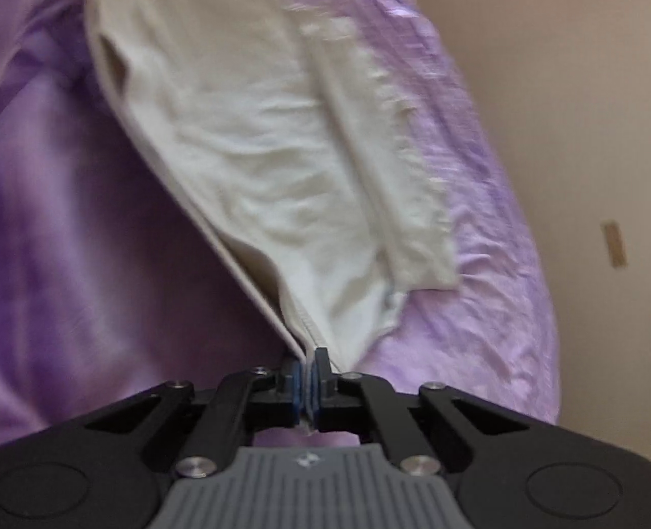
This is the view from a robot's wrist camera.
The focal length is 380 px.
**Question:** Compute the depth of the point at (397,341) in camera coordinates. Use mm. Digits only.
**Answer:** 415

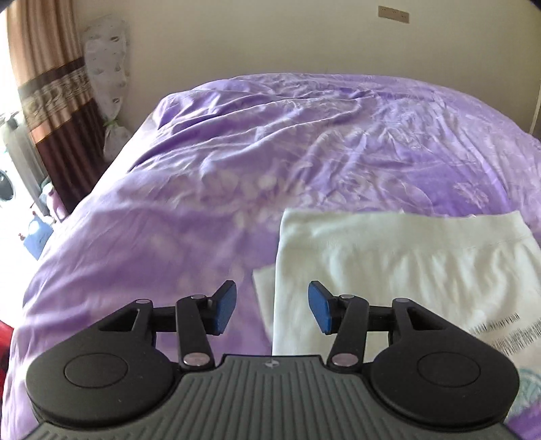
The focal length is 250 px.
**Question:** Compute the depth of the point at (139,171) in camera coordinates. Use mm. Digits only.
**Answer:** 363

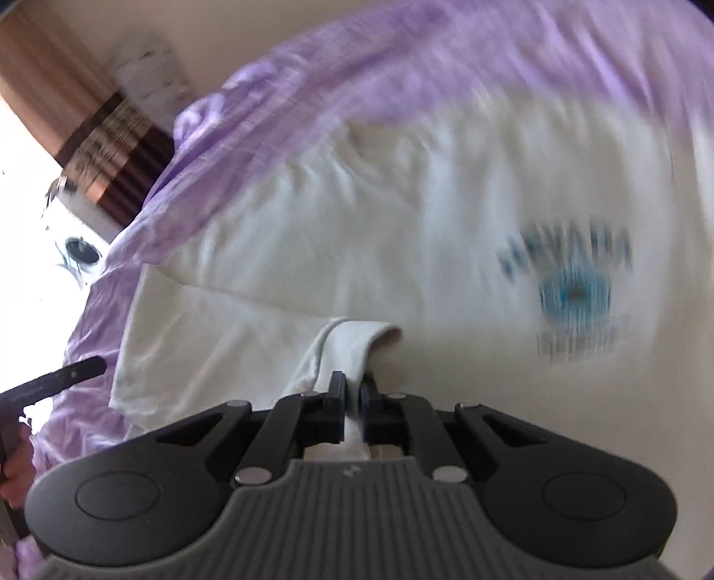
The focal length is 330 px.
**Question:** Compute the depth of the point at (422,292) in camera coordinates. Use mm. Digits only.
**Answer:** 222

